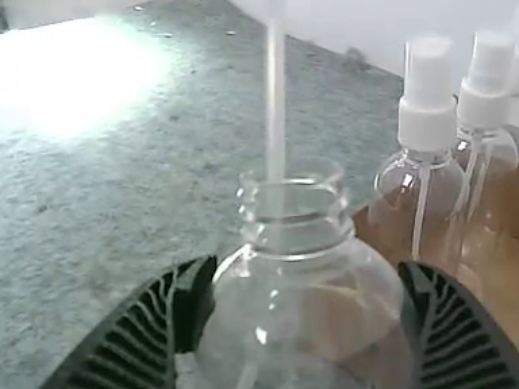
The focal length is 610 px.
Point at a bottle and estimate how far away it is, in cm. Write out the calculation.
Position in the image: (303, 357)
Edges: (208, 316), (414, 316)
Span in pixels = 414 - 208 = 206 px
Real span: about 3.8 cm
Depth = focal length * real span / span in pixels = 610 * 3.8 / 206 = 11.3 cm
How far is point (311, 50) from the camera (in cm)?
62.2
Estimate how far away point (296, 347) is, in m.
0.108
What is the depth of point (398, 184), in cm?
24.6
